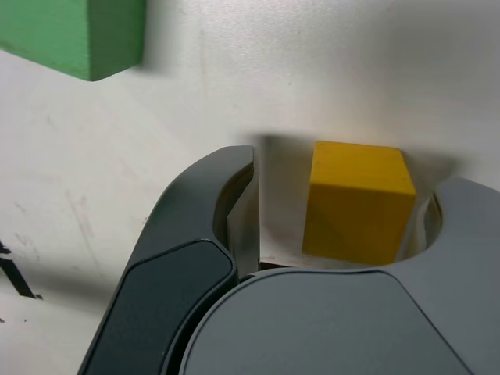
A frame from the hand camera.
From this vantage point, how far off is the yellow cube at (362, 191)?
11.0 cm
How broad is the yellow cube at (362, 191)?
3.7 cm
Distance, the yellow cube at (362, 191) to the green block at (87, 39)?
11.4 cm
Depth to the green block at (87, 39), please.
11.1 cm
